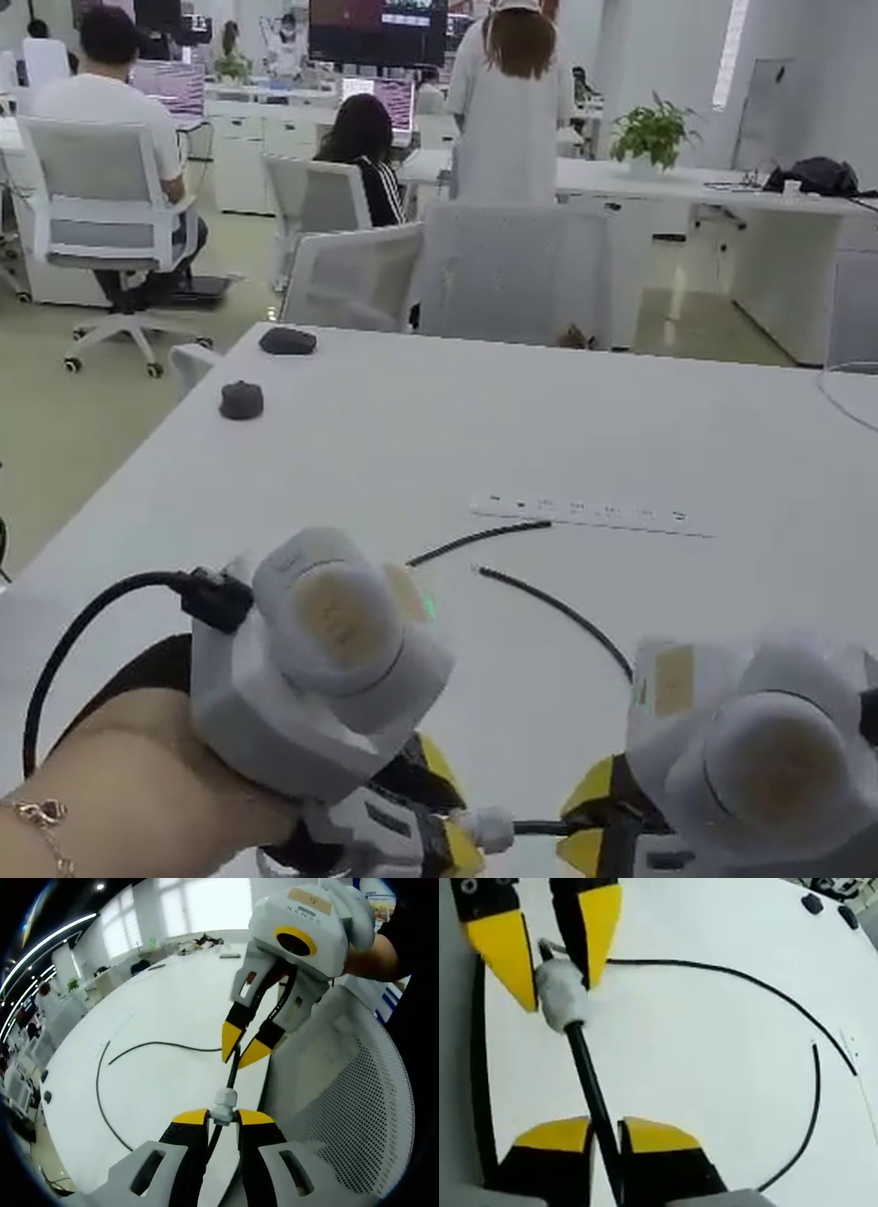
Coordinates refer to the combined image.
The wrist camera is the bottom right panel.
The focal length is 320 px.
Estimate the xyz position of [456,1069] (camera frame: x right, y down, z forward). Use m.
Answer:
(-0.172, 0.031, 0.232)

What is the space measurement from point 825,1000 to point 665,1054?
382 millimetres

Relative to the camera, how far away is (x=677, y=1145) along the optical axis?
99mm

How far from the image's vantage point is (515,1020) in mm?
276

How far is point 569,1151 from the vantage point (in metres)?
0.088

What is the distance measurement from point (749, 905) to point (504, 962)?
0.581 m

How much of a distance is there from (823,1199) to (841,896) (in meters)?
2.906

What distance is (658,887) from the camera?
0.465m

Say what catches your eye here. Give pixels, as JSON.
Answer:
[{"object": "black cable", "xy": [585, 1058]}]

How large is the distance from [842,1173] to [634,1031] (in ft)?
1.219

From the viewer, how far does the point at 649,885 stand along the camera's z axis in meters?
0.457

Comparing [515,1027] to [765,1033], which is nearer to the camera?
[515,1027]

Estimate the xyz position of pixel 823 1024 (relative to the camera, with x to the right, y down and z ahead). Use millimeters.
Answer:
(291, -18, 500)

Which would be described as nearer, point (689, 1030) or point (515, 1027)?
point (515, 1027)

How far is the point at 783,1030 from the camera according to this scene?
441mm

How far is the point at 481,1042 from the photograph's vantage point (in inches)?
10.52

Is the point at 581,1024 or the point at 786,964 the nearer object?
the point at 581,1024

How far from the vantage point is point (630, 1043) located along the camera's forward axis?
12.68 inches
